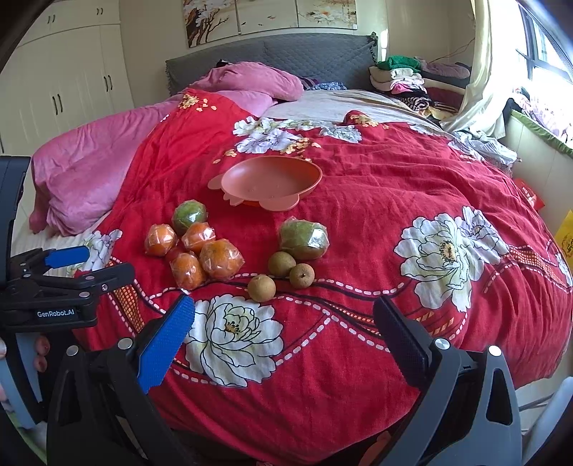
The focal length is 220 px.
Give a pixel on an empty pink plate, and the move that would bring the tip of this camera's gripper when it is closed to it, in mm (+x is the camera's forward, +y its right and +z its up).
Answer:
(271, 179), offset (217, -20, 128)

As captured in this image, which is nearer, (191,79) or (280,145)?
(280,145)

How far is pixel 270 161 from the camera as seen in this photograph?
14.35 inches

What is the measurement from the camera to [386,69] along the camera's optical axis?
1.306 metres

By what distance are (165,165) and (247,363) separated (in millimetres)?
448

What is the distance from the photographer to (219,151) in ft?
1.516

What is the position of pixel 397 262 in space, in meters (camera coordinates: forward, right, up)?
(0.197, 0.113, -0.027)

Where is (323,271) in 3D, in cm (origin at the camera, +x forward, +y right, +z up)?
(20.7, 3.8, -3.4)

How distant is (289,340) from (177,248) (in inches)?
6.57

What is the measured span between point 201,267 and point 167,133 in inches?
15.31

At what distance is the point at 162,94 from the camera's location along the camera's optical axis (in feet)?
6.299

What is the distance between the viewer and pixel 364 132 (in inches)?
18.69

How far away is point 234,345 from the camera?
161 millimetres

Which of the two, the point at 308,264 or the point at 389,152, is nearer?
the point at 308,264

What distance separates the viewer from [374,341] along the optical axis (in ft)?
0.506

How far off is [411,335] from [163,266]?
251 millimetres

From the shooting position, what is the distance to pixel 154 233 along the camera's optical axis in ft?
0.750

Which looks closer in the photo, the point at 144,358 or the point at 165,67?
the point at 144,358
